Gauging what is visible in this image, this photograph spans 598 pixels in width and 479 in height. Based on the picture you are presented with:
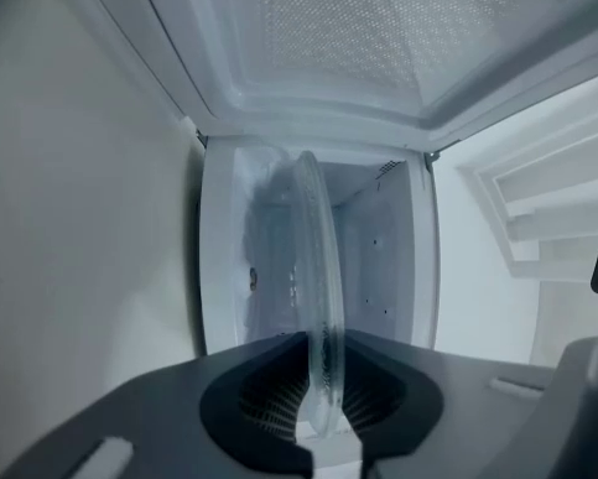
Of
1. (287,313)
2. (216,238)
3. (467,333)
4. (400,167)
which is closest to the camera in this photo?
(216,238)

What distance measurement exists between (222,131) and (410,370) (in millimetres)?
200

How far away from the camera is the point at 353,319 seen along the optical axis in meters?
0.350

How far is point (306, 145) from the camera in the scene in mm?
165

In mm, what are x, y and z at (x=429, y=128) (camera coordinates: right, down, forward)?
(105, -94, 120)

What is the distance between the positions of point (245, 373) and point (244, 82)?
6.23 inches

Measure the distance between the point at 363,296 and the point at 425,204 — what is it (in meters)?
0.211

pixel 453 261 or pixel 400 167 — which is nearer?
pixel 400 167

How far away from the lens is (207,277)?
151 millimetres

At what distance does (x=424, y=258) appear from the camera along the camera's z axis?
16.5 centimetres

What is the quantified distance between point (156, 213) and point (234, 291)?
8.8 cm

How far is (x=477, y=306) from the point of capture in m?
0.563

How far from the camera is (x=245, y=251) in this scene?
0.834ft

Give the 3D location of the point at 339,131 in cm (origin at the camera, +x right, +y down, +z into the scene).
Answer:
(3.4, -9.4, 14.7)

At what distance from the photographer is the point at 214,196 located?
15.5 centimetres

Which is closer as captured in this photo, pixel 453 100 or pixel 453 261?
pixel 453 100

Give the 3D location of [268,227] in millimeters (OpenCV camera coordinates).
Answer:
(-66, -27, 398)

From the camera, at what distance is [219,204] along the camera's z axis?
0.156 metres

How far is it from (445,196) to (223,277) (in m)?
0.783

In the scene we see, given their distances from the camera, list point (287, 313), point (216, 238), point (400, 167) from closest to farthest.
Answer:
point (216, 238) → point (400, 167) → point (287, 313)

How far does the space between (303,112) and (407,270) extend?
17.6 centimetres

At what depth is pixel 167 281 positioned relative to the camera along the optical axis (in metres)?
0.133
